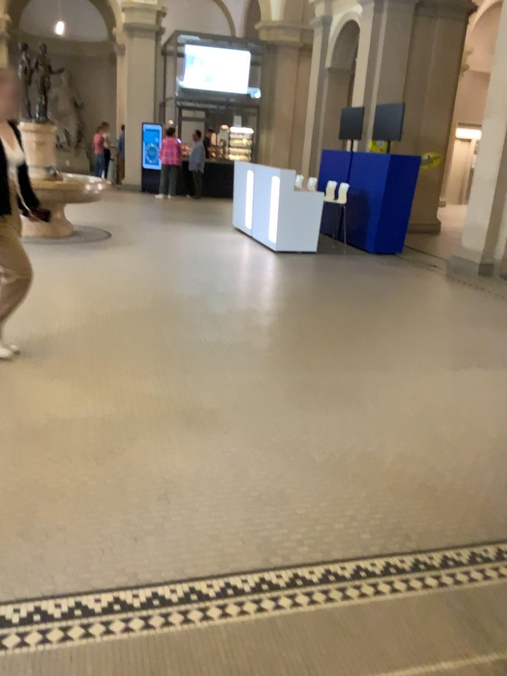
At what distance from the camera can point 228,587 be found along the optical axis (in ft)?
6.81

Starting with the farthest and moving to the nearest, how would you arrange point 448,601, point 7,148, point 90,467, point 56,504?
point 7,148, point 90,467, point 56,504, point 448,601

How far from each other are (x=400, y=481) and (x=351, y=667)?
3.84 feet

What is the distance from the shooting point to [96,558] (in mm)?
2169

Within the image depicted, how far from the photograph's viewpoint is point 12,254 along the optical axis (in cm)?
378

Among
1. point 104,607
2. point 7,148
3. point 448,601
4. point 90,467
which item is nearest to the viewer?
point 104,607

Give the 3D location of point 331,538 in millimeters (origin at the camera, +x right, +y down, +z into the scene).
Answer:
(303, 782, 2378)

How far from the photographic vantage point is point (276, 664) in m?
1.78

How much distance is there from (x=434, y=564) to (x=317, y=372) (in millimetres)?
1982

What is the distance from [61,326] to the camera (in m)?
4.58

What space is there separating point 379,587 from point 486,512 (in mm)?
764

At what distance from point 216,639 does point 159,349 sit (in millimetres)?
2641

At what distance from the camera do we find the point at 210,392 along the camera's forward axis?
3679 mm

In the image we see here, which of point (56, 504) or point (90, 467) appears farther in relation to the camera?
point (90, 467)

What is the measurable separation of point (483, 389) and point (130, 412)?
2329mm

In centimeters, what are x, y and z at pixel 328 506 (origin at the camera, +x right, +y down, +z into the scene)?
(32, 72, 259)

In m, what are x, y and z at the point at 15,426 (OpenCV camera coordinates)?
(-1.20, 0.45, 3.08)

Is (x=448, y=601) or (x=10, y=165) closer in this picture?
(x=448, y=601)

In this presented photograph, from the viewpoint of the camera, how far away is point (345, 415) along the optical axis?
3519 millimetres

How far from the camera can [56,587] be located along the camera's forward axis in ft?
6.62

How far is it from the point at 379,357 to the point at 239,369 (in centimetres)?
112

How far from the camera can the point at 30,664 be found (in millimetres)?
1715
